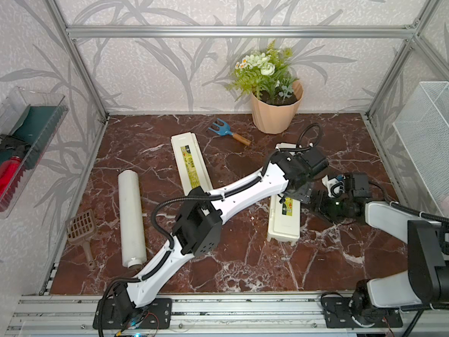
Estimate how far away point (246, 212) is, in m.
0.943
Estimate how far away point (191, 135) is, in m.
1.042
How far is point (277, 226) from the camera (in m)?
0.822
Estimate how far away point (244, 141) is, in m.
1.119
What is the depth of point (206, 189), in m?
0.898
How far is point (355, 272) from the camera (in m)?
0.823
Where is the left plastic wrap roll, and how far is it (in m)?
(131, 216), 0.883 m
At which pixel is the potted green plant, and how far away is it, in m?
(276, 101), 1.111 m
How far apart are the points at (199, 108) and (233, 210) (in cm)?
75.4
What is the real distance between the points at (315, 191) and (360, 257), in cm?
23.9
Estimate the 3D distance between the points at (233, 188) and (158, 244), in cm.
42.7
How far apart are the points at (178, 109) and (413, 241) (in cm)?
99.7
